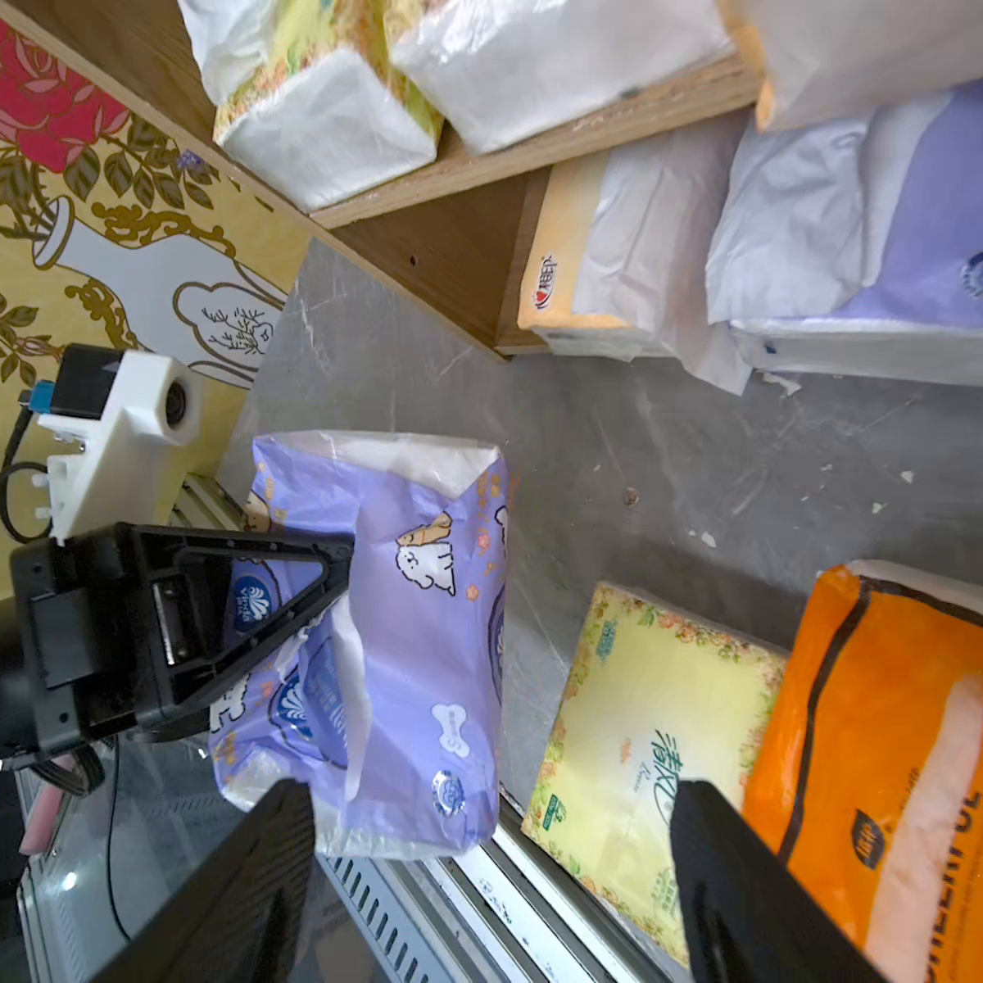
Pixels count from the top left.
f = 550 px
To drag a cursor across this photo from the pale yellow tissue pack located at x=670, y=694 to the orange pack located at x=970, y=772, which way would you move the mouse, right or left?
right
Which way, left or right in the image, would the pale yellow tissue pack located at x=670, y=694 be shoved if the orange pack located at x=970, y=772 were pushed straight into it?
left
